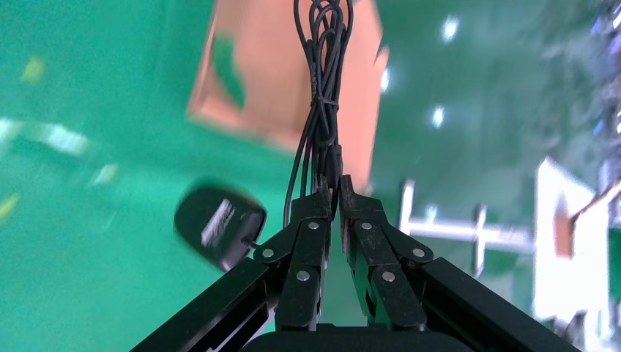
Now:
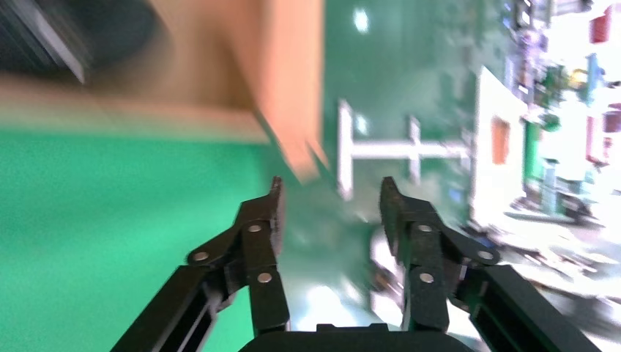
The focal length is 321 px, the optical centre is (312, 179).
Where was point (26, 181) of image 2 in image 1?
[227, 166]
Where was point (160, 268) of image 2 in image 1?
[267, 232]
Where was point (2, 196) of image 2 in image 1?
[218, 170]
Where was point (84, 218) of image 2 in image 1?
[242, 191]
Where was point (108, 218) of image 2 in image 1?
[251, 194]
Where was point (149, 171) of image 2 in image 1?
[273, 177]
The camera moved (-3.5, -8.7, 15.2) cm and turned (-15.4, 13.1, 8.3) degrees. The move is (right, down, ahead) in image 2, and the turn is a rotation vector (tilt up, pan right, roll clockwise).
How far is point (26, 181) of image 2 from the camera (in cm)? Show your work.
Match in image 1: (227, 166)
Lens distortion: small
Corrected for the turn = (227, 166) rotated by (15.4, -13.1, -8.3) degrees = (127, 91)
Shift in x = 127 - 26 = 101 px
Pixels from centre = 127 - 312 = -185 px
Depth = (focal length * move right - pixels from centre * move ahead) / shift = (321 * (-3.5) - (-185) * 15.2) / 101 = (-1123.5 - (-2812)) / 101 = 1688.5 / 101 = 16.7 cm
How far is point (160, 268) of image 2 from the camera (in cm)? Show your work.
Match in image 1: (267, 232)
Lens distortion: small
Corrected for the turn = (267, 232) rotated by (15.4, -13.1, -8.3) degrees = (191, 157)
Shift in y = 157 - 268 = -111 px
Pixels from centre = 157 - 179 = -22 px
Depth = (focal length * move down - pixels from centre * move ahead) / shift = (321 * (-8.7) - (-22) * 15.2) / (-111) = (-2792.7 - (-334.4)) / (-111) = -2458.3 / (-111) = 22.1 cm
